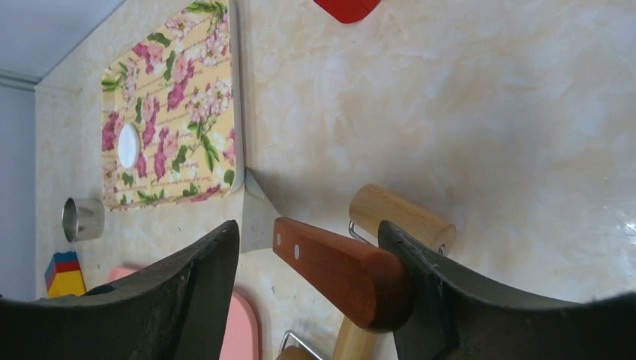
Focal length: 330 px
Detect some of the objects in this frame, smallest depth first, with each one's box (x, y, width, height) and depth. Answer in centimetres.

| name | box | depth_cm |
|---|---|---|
| wooden rolling pin | [333, 184, 123, 176] | 20.3 |
| pink plate | [220, 292, 39, 68] | 30.7 |
| floral tray | [101, 0, 142, 210] | 38.4 |
| white round lid | [118, 123, 22, 47] | 44.0 |
| metal cup | [62, 198, 42, 44] | 48.1 |
| colorful toy block | [44, 251, 42, 47] | 53.3 |

